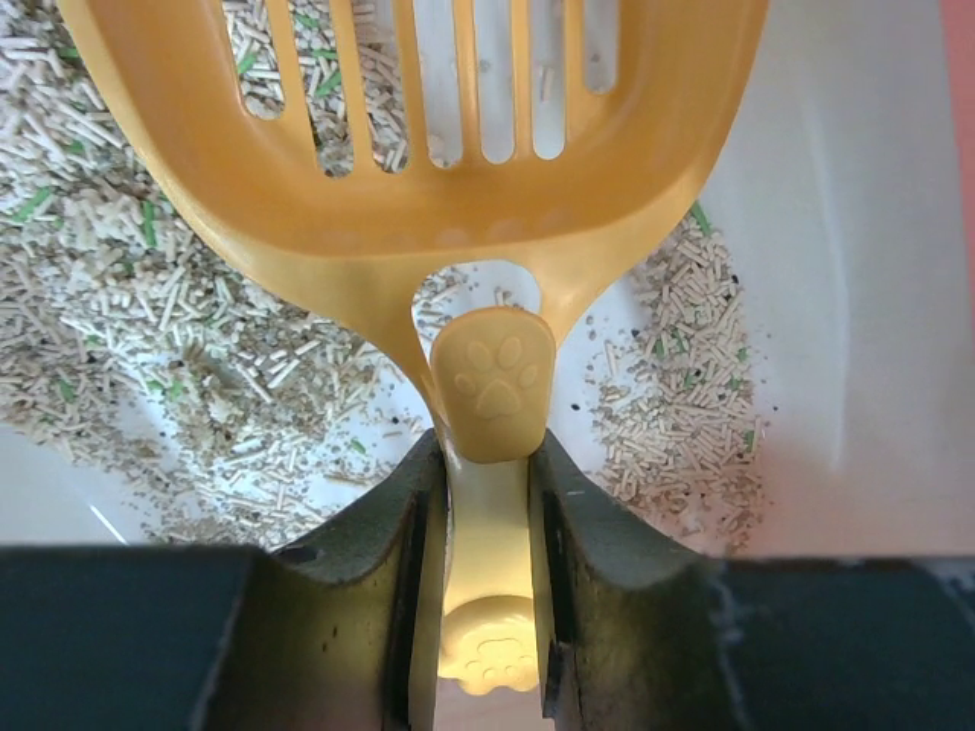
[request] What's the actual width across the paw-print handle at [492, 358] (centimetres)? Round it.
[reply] 2 cm.
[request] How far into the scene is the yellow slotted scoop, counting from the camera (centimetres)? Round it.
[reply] 11 cm.
